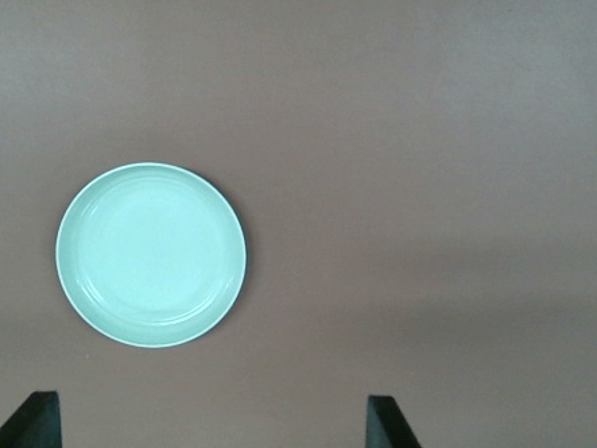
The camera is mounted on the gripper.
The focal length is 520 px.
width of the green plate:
201 mm.
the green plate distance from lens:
566 mm.
